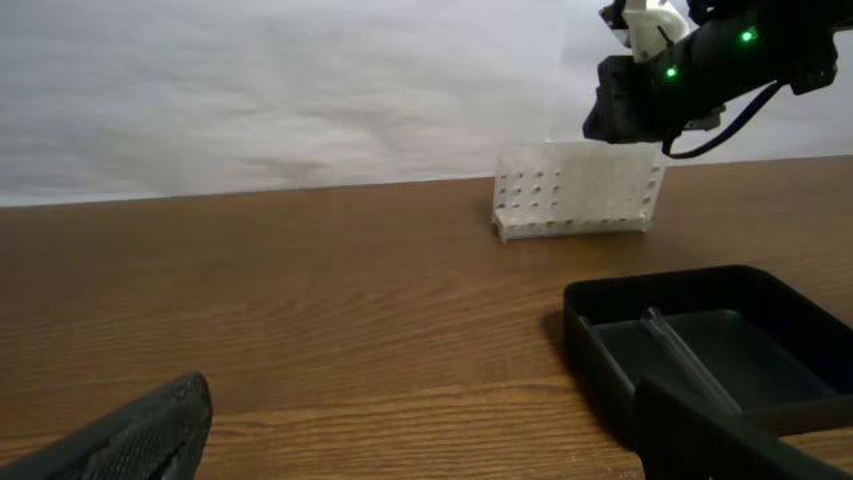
[request] What is the distance that the fingertips are from the black tray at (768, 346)? Tell me briefly.
[reply] I estimate 375 mm.
